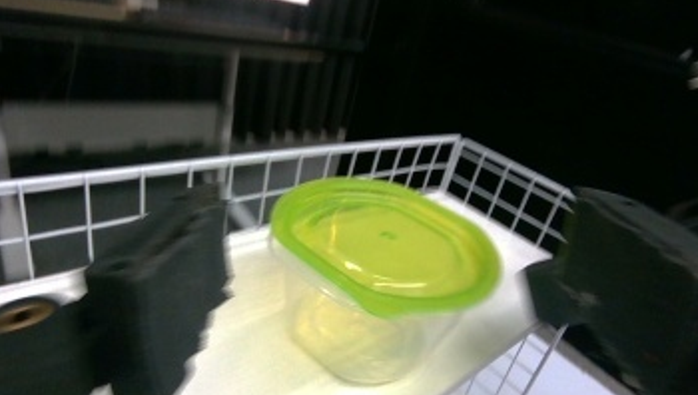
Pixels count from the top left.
- How far does pixel x=144, y=374 lie from the point of view of this shot? (Unit: metres) Roughly is fine. Reply in plain English.
- Pixel x=144, y=374 sits about 0.07 m away.
- Any tub in view? (yes/no)
- yes
- How far does pixel x=513, y=28 sit from pixel x=194, y=320? (Unit: metres) Roughly is fine. Reply in plain English.
- Approximately 1.31 m.
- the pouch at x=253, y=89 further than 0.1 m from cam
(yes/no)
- I don't see the pouch anywhere in the frame.
